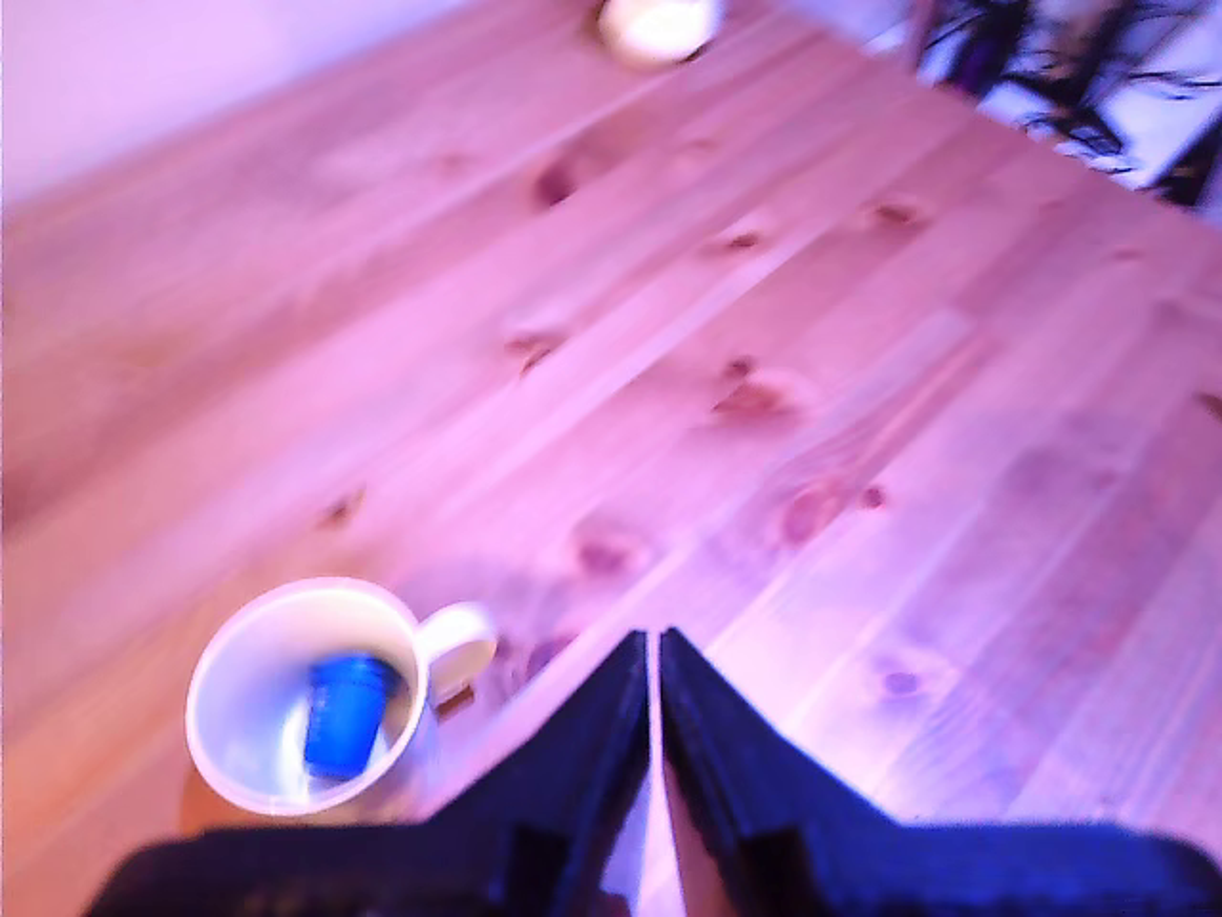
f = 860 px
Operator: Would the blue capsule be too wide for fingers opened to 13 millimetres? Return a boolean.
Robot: true
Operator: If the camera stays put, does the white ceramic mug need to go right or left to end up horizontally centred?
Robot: right
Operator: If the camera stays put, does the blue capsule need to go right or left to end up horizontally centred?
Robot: right
